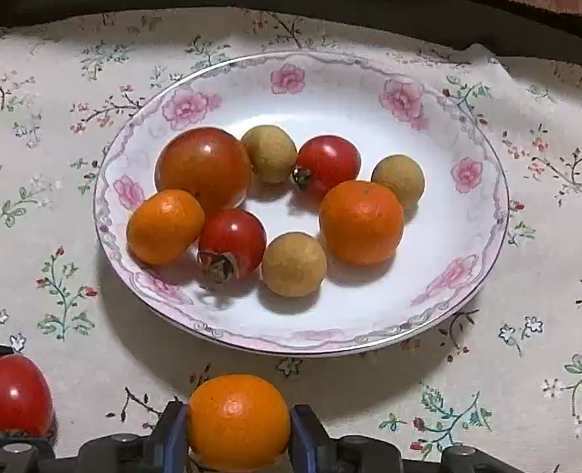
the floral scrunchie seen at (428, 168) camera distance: floral scrunchie not found
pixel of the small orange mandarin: (238, 422)
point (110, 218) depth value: 0.198 metres
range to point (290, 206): 0.232 metres
